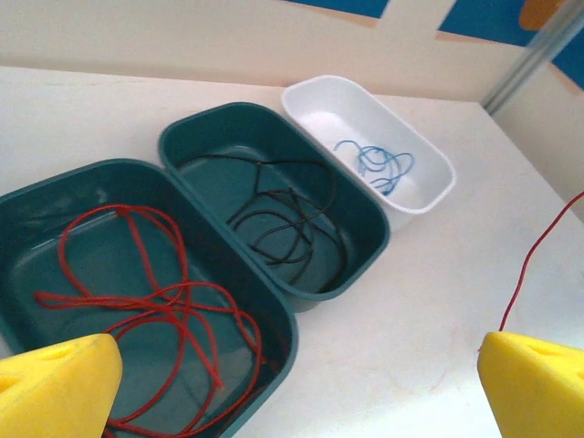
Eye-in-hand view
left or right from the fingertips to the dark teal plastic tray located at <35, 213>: left
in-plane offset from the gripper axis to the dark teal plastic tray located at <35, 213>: 0.217 metres left; 0.052 metres down
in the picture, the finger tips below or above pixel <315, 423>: above
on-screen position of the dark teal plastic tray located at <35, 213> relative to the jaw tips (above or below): above
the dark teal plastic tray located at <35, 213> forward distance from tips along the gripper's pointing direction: 0.197 metres
